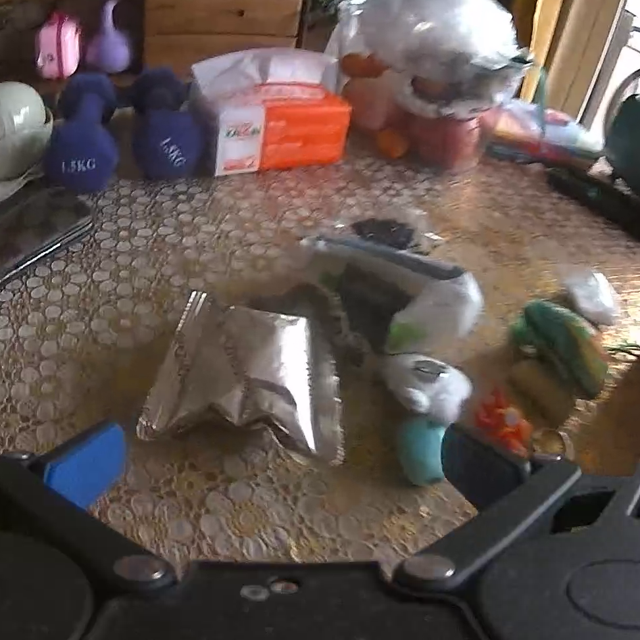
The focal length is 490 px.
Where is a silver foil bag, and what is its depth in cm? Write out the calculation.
Position in the image: (254, 369)
Opposite edges: (161, 364), (338, 387)
Span in the image = sqrt((338 - 161)^2 + (387 - 364)^2) = 178 px
Actual span ≈ 9.2 cm
Distance = focal length * actual span / span in the image = 490 * 9.2 / 178 = 25.3 cm
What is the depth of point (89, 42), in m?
1.327
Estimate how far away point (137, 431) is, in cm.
24.5
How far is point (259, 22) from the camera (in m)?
1.378
